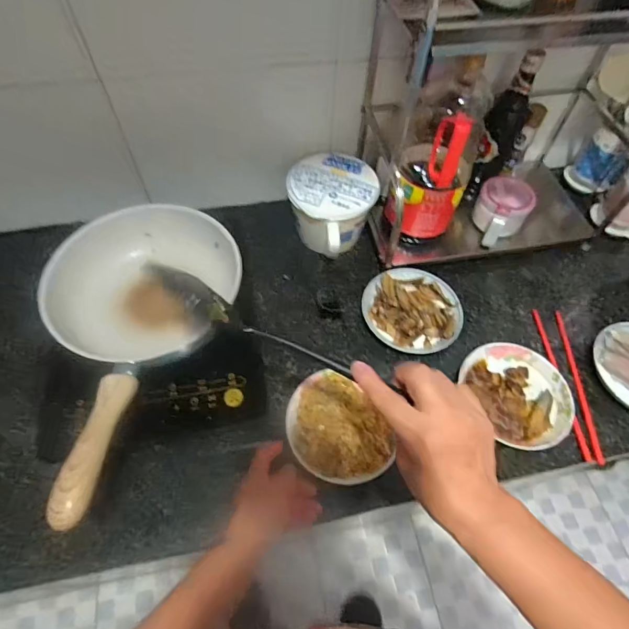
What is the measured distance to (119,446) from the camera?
0.518 m

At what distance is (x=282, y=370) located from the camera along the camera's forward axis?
2.003ft

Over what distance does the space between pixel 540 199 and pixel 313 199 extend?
22.37 inches

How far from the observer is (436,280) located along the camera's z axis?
67.5cm

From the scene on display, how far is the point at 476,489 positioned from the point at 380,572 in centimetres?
107.7

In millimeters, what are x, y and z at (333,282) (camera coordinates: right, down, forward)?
(31, -53, 680)

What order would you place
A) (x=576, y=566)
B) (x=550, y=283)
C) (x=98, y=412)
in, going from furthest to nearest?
1. (x=550, y=283)
2. (x=98, y=412)
3. (x=576, y=566)

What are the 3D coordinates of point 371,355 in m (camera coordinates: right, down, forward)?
(0.089, 0.063, 0.636)

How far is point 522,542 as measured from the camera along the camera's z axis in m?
0.302

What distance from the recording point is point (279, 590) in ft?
3.721

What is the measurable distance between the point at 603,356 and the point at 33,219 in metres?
1.113

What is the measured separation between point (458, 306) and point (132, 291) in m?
0.489

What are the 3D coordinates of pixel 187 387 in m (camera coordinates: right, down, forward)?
(-0.169, 0.097, 0.542)

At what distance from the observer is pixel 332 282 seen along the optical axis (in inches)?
26.79

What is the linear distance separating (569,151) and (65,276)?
96.4 centimetres

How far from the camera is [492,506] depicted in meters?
0.310

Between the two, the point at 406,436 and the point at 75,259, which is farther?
the point at 75,259

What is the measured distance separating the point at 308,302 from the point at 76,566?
462mm

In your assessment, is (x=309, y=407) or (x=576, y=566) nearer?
(x=576, y=566)

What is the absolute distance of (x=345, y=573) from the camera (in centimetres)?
118.5

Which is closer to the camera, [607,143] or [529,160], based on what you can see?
[607,143]

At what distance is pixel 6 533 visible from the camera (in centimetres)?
53.7

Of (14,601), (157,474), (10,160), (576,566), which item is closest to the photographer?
(576,566)
